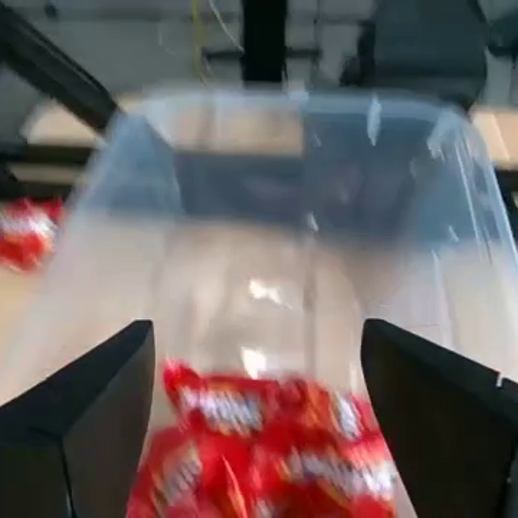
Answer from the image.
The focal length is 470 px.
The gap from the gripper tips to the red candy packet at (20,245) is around 337 millimeters.
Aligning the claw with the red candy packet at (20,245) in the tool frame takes 180 millimeters to the left and 71 millimeters down.
